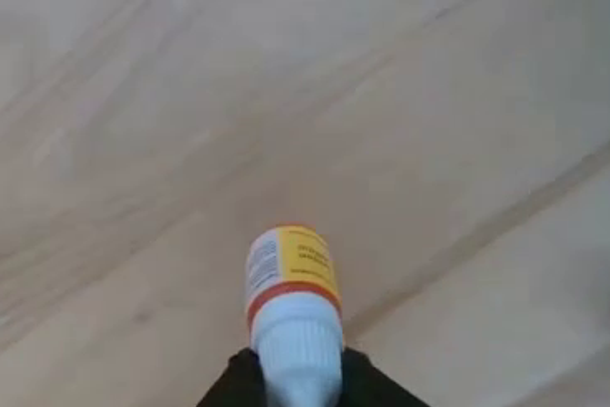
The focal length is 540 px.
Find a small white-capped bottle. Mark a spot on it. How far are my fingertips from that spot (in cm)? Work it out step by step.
Where the fingertips would meet: pixel (290, 366), depth ≈ 11.0 cm
Small white-capped bottle: pixel (293, 293), depth ≈ 10.4 cm
Ahead = object depth - fingertip depth = 10.4 - 11.0 = -0.6 cm
Right of the fingertips ≈ 0.0 cm
Down from the fingertips ≈ -1.5 cm
Straight-line distance = √(ahead² + right² + down²) = √((-0.6)² + 0.0² + (-1.5)²) = 1.6 cm
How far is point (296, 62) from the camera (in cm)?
12.9
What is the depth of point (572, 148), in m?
0.133
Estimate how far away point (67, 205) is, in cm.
13.8
